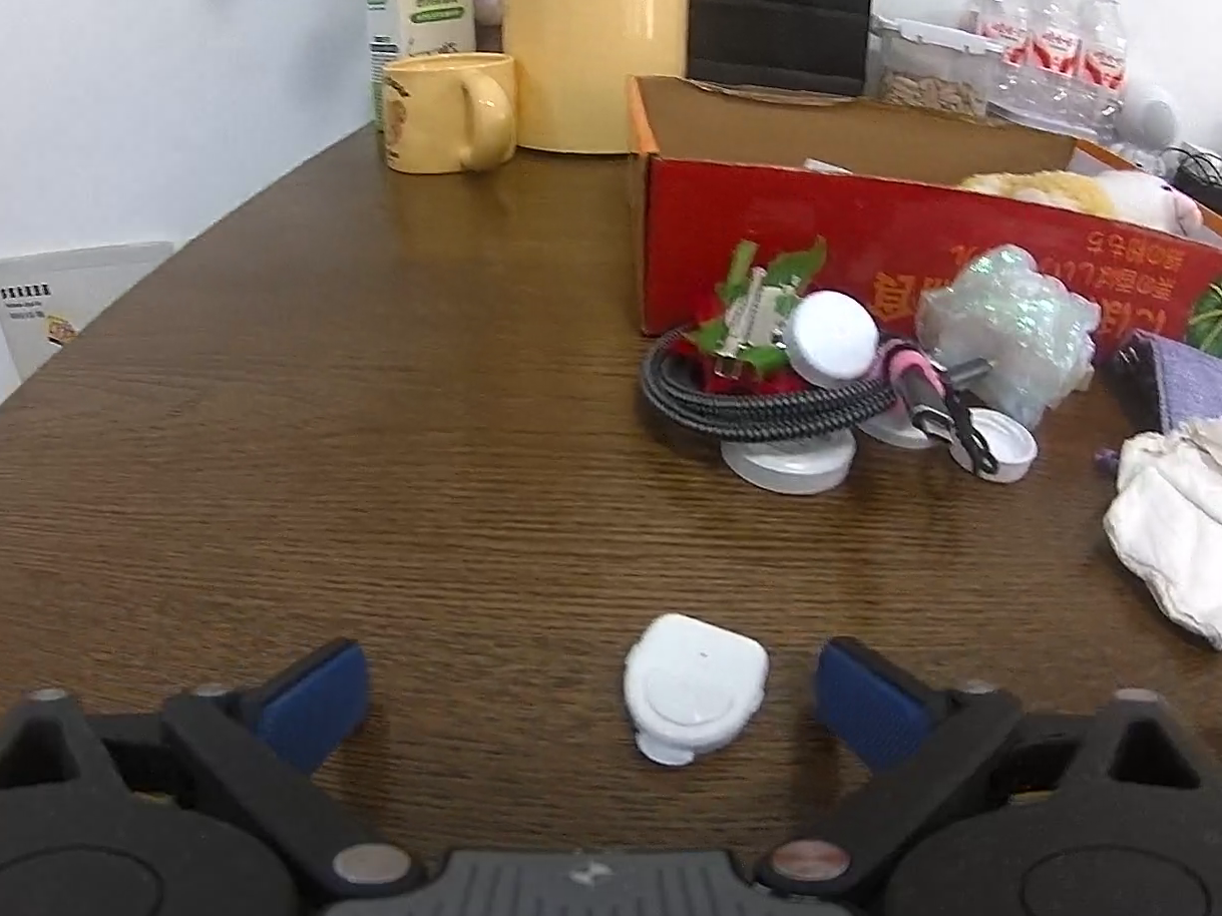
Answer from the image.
<question>If one arm comes in from the left edge of the photo and another from the right, which arm is farther from the cloth seen at (1219, 521), left or right?</question>
<answer>Left</answer>
<question>Which half of the photo, right or left, would you crop off to get rid of the part of the crinkly plastic bag seen at (1001, 314)?</question>
<answer>Right</answer>
